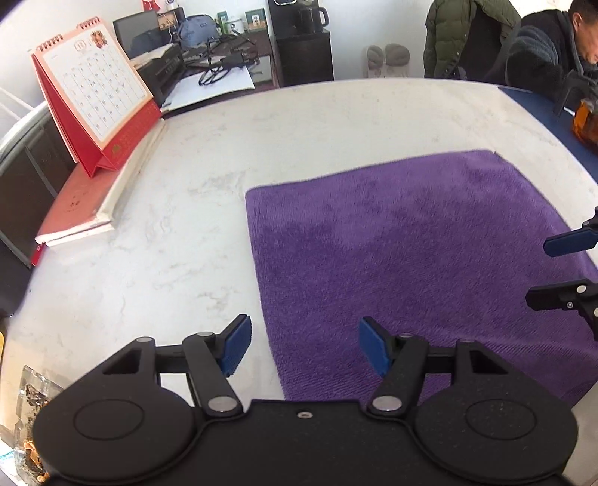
> Camera-to-spot at pixel [92, 417] range?
(A) 117 millimeters
(B) 25 millimeters
(C) 42 millimeters
(D) 70 millimeters
C
> Camera-to-white table at [307, 123] range?
(A) 180 millimeters
(B) 85 millimeters
(C) 810 millimeters
(D) 382 millimeters
D
> Camera-to-tabletop at [179, 239] range?
(A) 280 millimeters
(B) 175 millimeters
A
> Camera-to-spot at pixel [88, 287] range?
(A) 557 millimeters
(B) 260 millimeters
(C) 122 millimeters
(D) 57 millimeters
B
> Camera-to-spot at pixel [291, 375] range?
(A) 395 millimeters
(B) 577 millimeters
(C) 270 millimeters
(D) 184 millimeters
D
